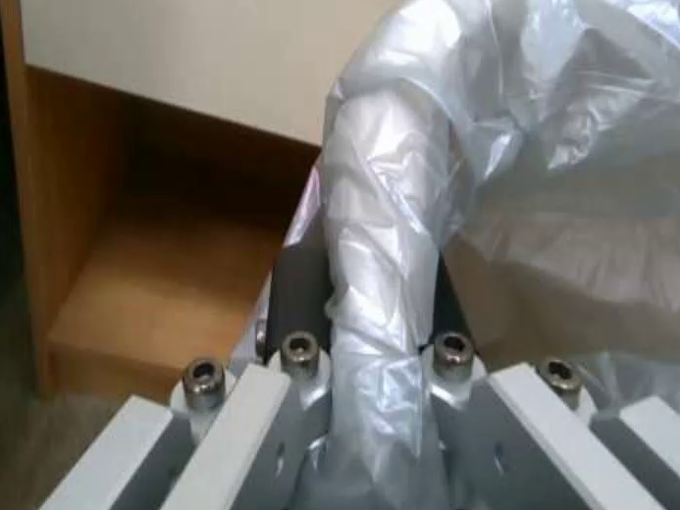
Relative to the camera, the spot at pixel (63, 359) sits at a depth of forty-four centimetres.
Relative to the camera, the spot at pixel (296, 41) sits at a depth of thirty-one centimetres.
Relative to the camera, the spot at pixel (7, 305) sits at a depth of fifty centimetres.
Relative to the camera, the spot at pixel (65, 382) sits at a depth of forty-six centimetres.
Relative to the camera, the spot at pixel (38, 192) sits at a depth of thirty-six centimetres.
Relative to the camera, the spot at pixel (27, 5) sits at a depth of twenty-eight centimetres.
